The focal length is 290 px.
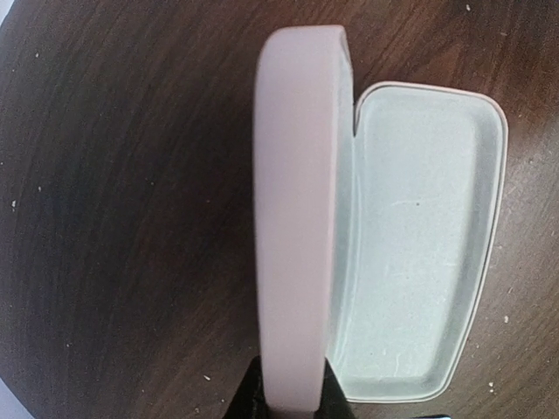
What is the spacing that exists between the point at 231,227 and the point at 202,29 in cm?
11.8

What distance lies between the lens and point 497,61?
0.116 metres

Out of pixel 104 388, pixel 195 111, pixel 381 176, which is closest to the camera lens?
pixel 381 176

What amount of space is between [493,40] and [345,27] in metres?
0.085

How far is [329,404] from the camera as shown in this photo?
0.208ft

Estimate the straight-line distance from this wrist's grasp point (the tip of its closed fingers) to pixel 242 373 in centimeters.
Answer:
9.5

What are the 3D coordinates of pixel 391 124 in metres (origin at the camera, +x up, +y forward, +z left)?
(0.039, 0.114, -0.044)

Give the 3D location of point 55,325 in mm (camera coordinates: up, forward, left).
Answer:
(-100, 205, 217)

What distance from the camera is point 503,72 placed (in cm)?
11.7

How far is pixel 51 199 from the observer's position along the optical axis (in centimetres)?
18.2

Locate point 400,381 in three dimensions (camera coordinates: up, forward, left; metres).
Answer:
(-0.096, 0.147, -0.067)

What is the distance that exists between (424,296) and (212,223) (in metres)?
0.120

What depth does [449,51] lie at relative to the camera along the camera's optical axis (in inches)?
4.79

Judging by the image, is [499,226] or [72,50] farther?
[72,50]

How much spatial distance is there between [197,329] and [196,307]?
16mm

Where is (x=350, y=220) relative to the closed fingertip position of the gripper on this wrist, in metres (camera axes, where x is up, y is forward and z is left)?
(0.052, 0.039, -0.028)

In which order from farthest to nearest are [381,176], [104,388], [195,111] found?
[104,388] > [195,111] > [381,176]

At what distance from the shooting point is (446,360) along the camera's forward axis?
13.7 centimetres

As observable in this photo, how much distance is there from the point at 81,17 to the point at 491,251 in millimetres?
328

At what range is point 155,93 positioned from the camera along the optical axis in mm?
153

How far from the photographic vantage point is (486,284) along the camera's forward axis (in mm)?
135

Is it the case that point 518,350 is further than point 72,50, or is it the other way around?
point 72,50

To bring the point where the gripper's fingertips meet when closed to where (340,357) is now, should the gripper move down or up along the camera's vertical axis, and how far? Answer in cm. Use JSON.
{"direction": "down", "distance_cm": 2.4}

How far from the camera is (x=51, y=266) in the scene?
0.193 metres

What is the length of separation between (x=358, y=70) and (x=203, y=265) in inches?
5.32

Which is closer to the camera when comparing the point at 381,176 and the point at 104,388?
the point at 381,176

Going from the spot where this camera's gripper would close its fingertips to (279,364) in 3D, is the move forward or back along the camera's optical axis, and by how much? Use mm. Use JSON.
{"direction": "back", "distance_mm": 32}
